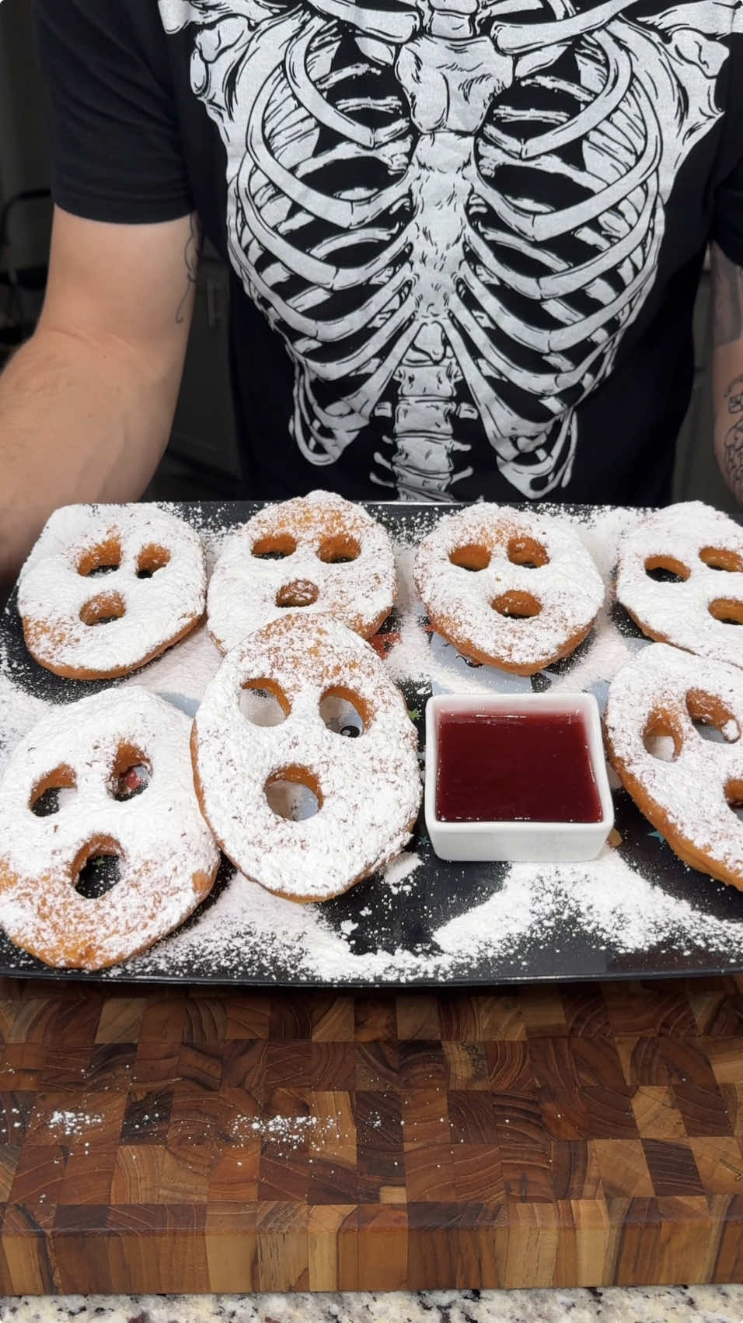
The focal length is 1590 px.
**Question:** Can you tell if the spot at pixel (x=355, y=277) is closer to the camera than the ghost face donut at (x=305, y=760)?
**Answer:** No.

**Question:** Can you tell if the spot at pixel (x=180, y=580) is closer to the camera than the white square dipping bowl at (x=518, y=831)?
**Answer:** No.

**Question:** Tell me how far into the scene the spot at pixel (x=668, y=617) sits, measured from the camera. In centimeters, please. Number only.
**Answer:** 76.2

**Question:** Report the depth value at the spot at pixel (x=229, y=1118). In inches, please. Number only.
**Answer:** 24.4

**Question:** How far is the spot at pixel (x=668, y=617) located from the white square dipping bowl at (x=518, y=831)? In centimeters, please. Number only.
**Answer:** 16.2

